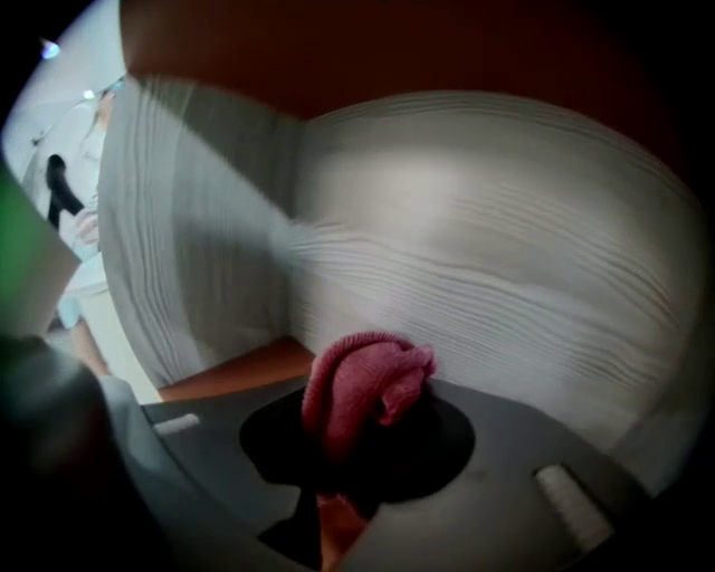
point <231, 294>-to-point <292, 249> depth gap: 2.8 cm.
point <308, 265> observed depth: 12.5 cm.
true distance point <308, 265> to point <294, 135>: 10.4 cm.
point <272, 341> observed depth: 14.5 cm.
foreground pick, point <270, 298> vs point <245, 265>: Point <245, 265>.
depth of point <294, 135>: 10.1 cm.
